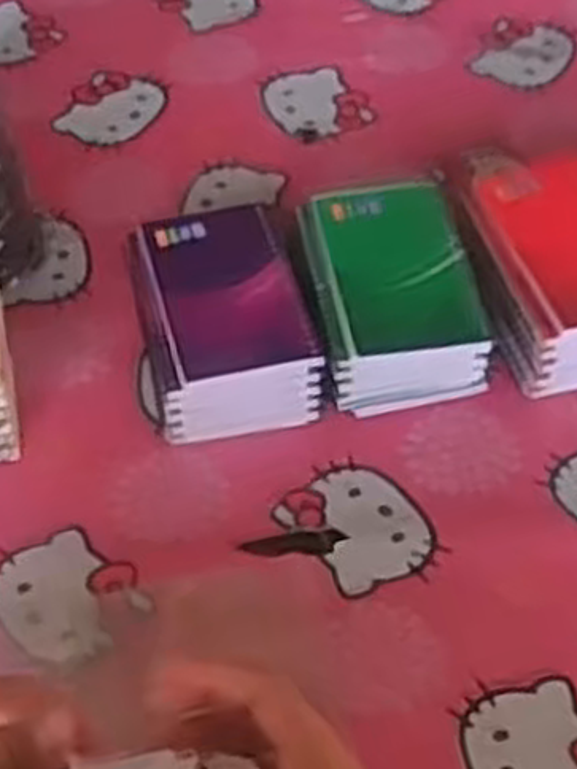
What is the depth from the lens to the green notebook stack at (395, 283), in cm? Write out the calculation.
Opposite edges: (374, 184), (422, 405)
Real span parallel to the image plane ≈ 13.6 cm
Span in pixels = √((422 - 374)² + (405 - 184)²) = 226 px
Focal length ≈ 1240 px
Depth = focal length × real span / span in pixels = 1240 × 13.6 / 226 = 74.6 cm
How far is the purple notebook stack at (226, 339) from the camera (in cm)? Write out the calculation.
Opposite edges: (206, 211), (253, 433)
Real span parallel to the image plane ≈ 13.6 cm
Span in pixels = √((253 - 206)² + (433 - 211)²) = 227 px
Depth = focal length × real span / span in pixels = 1240 × 13.6 / 227 = 74.3 cm
